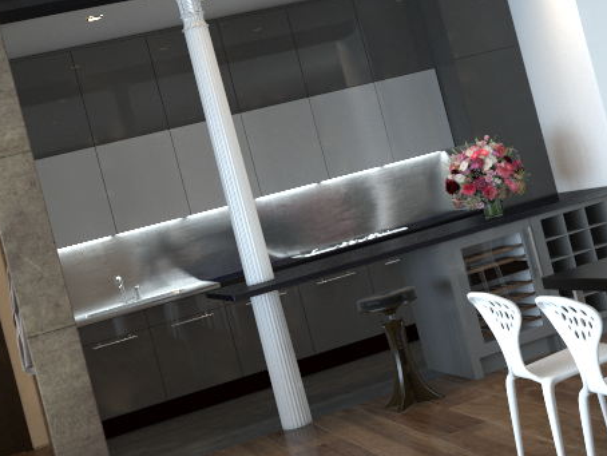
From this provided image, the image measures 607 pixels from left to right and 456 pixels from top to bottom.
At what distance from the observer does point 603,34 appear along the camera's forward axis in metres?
7.76

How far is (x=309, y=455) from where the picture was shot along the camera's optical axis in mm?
6711

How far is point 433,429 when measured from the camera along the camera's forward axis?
21.2ft

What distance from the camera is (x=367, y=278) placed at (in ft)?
31.7

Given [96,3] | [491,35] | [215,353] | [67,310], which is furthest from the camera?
[491,35]

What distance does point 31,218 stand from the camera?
684 centimetres

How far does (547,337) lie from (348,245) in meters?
2.42

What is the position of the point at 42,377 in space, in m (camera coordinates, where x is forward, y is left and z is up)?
(6.83, 1.43, -0.82)

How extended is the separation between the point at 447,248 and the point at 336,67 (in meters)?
3.07

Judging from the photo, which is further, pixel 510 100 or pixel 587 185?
pixel 510 100

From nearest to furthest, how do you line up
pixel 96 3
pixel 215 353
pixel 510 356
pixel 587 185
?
pixel 510 356 < pixel 96 3 < pixel 587 185 < pixel 215 353

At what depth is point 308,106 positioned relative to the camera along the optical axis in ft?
32.9

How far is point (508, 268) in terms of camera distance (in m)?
7.59

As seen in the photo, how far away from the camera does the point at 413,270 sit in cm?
812

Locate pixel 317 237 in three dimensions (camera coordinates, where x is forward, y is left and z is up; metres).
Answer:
(10.39, -0.13, -0.08)

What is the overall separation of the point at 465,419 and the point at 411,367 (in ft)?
2.74

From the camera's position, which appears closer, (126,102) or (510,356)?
(510,356)

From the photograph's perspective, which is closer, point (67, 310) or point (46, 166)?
point (67, 310)

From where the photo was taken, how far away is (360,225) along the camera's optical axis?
34.4 ft

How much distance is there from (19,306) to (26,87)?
314cm

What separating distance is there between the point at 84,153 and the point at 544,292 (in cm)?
395

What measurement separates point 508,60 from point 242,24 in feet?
7.50

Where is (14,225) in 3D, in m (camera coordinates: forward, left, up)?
(6.82, 1.60, 0.02)
